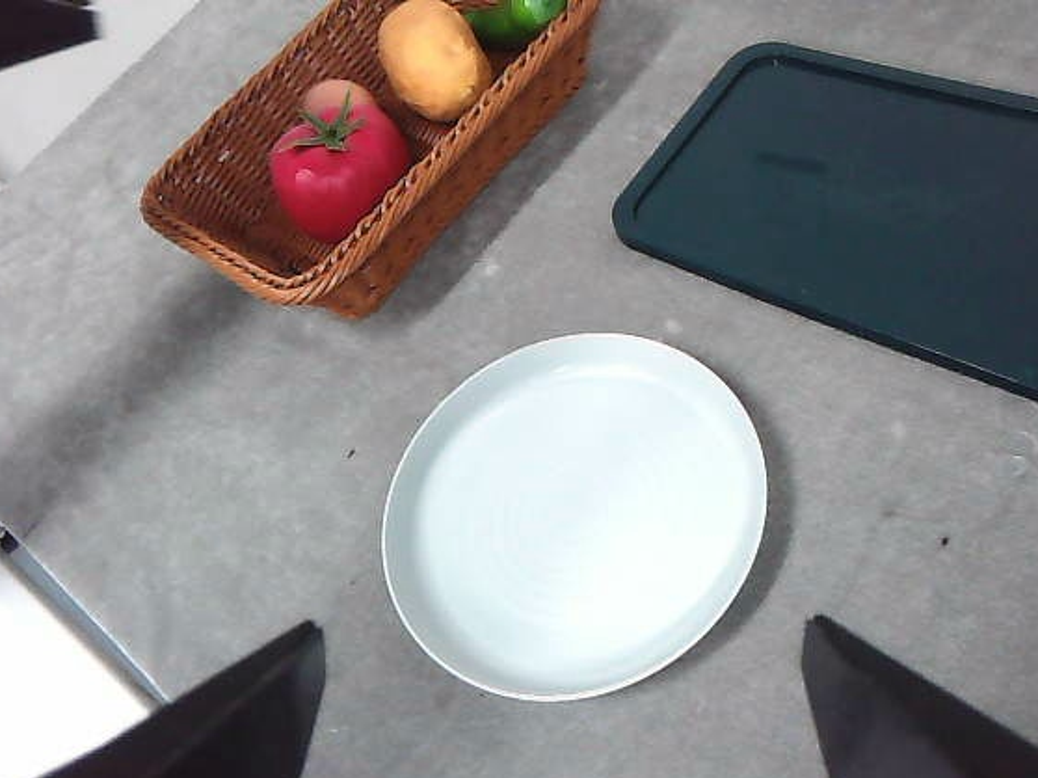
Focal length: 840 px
breadth of the grey plate at [579, 512]: 184 mm
the tomato at [337, 160] / the grey plate at [579, 512] distance: 248 mm
the tomato at [337, 160] camera distance: 476 mm
depth to the grey plate at [579, 512]: 398 mm
